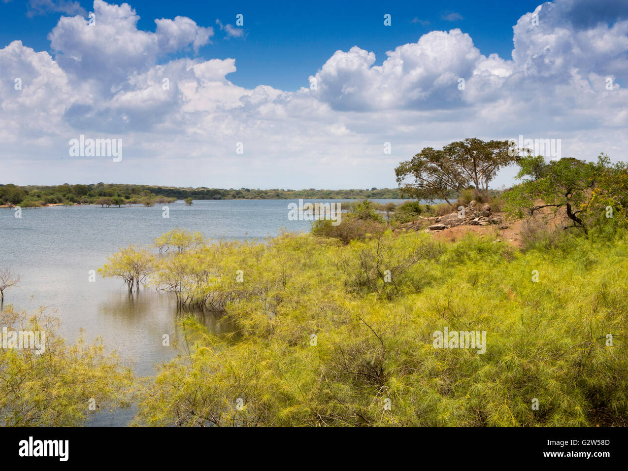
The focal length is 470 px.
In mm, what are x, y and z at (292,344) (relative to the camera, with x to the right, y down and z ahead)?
(-611, 3155, 13570)

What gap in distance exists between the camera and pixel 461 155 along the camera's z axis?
45.1 metres

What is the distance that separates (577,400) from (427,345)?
9.36 feet

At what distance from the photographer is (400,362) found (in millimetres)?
10249

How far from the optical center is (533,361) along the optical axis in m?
9.02

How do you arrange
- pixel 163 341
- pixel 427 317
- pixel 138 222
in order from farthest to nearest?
pixel 138 222, pixel 163 341, pixel 427 317

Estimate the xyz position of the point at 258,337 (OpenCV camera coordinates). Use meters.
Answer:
(-1.81, 3.32, 15.30)

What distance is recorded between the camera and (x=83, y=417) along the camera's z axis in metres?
11.0

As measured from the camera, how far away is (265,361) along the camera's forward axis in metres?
10.4

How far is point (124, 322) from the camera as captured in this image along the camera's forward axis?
2154cm

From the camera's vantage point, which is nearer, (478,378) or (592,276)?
(478,378)

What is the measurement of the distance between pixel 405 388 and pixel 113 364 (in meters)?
7.91

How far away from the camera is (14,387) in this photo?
10.4 m

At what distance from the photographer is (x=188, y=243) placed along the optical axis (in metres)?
30.3

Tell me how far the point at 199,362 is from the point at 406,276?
10.7m

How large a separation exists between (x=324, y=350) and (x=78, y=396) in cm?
590

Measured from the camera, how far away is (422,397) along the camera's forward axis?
8.99 m

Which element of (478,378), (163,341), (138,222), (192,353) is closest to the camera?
(478,378)

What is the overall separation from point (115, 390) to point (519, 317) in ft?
32.6

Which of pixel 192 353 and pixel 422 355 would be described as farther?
pixel 192 353

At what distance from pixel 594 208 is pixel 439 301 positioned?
13.9 m

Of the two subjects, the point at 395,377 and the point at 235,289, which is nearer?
the point at 395,377

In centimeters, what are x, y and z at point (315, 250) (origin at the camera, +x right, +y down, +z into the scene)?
(8, 83, 2592)
